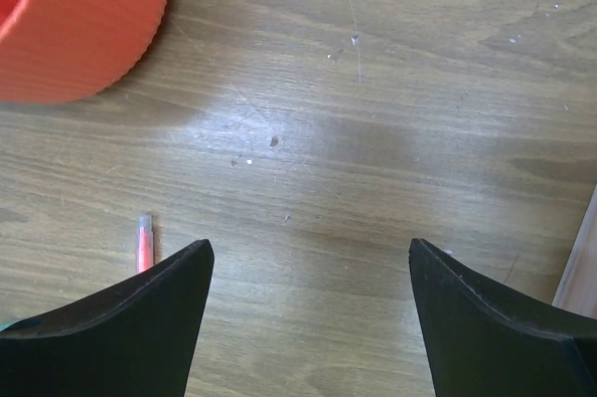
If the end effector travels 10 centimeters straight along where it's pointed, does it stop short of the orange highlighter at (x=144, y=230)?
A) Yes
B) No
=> B
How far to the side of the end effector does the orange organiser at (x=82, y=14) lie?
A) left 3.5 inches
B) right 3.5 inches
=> A
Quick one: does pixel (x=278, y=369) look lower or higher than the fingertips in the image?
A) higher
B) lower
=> B
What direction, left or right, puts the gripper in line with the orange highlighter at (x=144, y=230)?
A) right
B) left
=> B
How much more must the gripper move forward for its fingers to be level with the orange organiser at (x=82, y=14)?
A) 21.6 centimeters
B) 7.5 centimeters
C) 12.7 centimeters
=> B
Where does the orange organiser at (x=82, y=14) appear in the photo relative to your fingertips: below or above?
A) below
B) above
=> B
